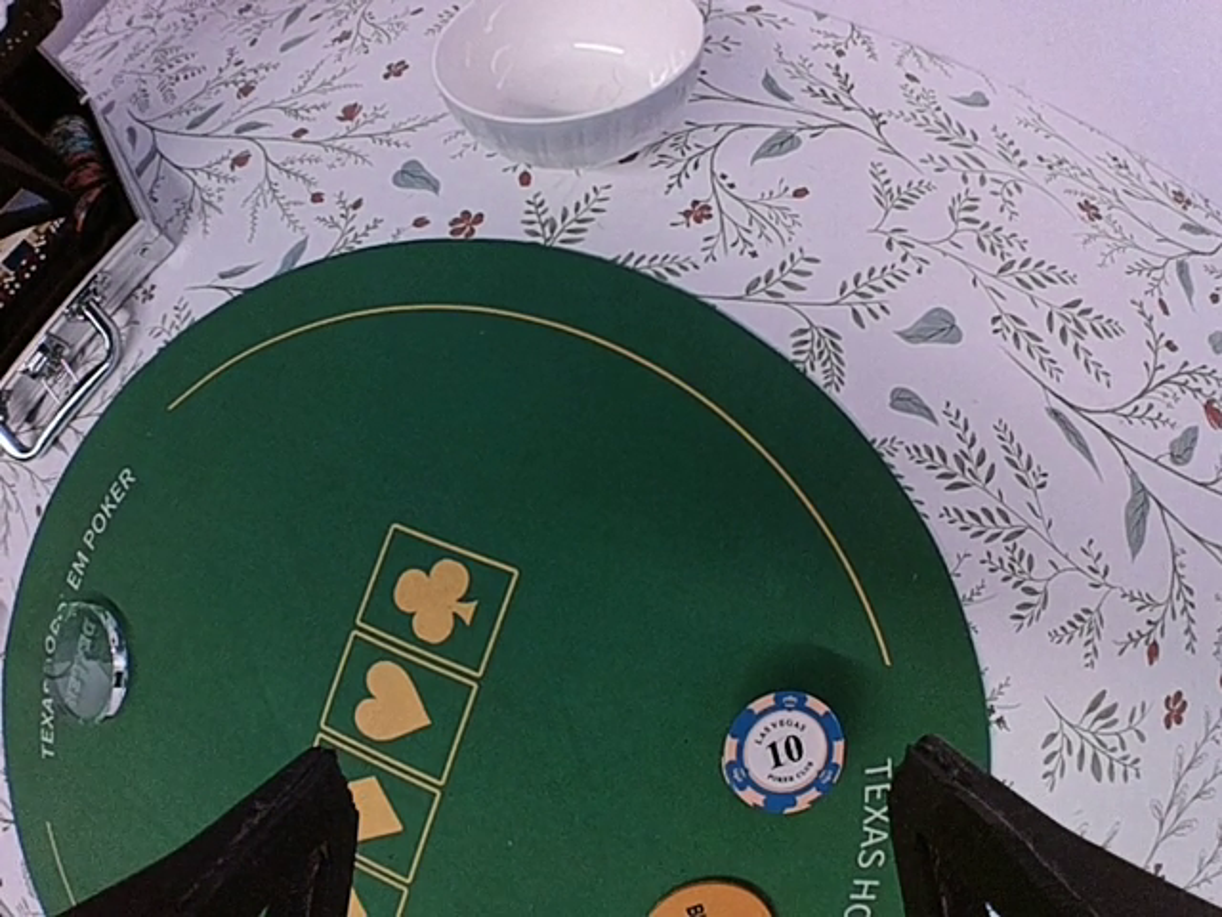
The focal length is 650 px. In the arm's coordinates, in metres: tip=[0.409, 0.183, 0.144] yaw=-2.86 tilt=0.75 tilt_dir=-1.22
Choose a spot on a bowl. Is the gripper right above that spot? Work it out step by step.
Bowl: pixel (562, 85)
Where the gripper would land: (646, 713)
Error right in the picture: about -0.028 m
Error up in the picture: about 0.275 m
Picture right, in the arm's axes = (cos(yaw), sin(yaw)) = (cos(-2.86), sin(-2.86)) = (-0.961, -0.278)
Picture up, in the arm's axes = (-sin(yaw), cos(yaw)) = (0.278, -0.961)
Move = error right * picture right + error up * picture up = -0.028 * (-0.961, -0.278) + 0.275 * (0.278, -0.961) = (0.103, -0.256) m
New position = tip + move = (0.409, 0.183) + (0.103, -0.256) = (0.512, -0.073) m
Distance to move = sqrt(0.103^2 + (-0.256)^2) = 0.276 m
Lined up (within 0.02 m)? 0.276 >= 0.02, so no
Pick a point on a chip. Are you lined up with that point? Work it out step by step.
Chip: pixel (783, 759)
Where the gripper would land: (646, 713)
Error right in the picture: about 0.045 m
Error up in the picture: about -0.016 m
Picture right, in the arm's axes = (cos(yaw), sin(yaw)) = (cos(-2.86), sin(-2.86)) = (-0.961, -0.278)
Picture up, in the arm's axes = (-sin(yaw), cos(yaw)) = (0.278, -0.961)
Move = error right * picture right + error up * picture up = 0.045 * (-0.961, -0.278) + (-0.016) * (0.278, -0.961) = (-0.048, 0.003) m
New position = tip + move = (0.409, 0.183) + (-0.048, 0.003) = (0.361, 0.186) m
Distance to move = sqrt((-0.048)^2 + 0.003^2) = 0.048 m
Lined up (within 0.02 m)? 0.048 >= 0.02, so no
